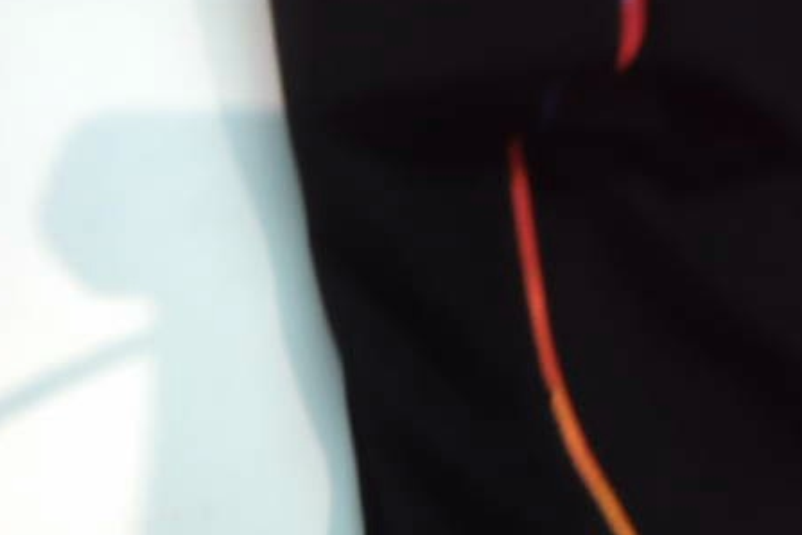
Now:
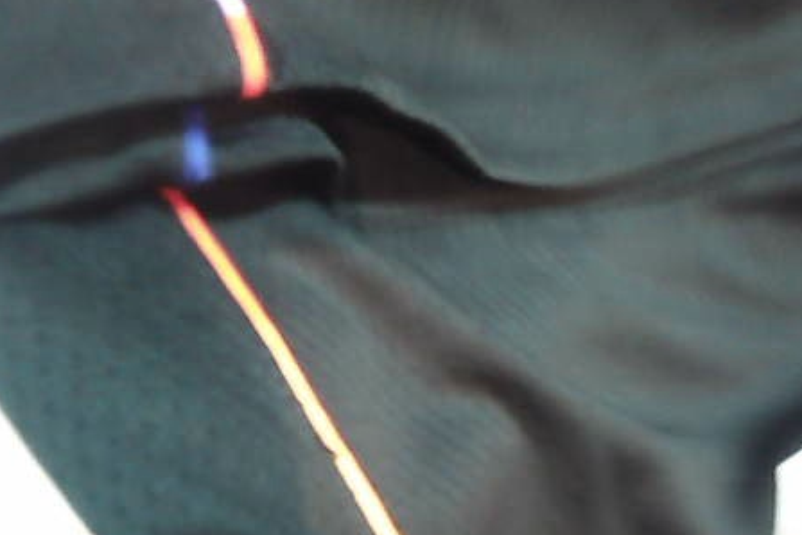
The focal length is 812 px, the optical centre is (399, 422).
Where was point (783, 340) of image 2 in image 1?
out of view
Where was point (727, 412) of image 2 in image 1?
out of view
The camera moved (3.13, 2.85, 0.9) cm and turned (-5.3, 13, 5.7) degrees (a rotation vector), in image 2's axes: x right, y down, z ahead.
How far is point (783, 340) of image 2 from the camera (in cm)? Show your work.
Same point in image 1: out of view, so can't triangulate
Estimated depth ~ 21.0 cm
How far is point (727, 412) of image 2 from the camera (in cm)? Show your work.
Same point in image 1: out of view, so can't triangulate
Estimated depth ~ 20.1 cm
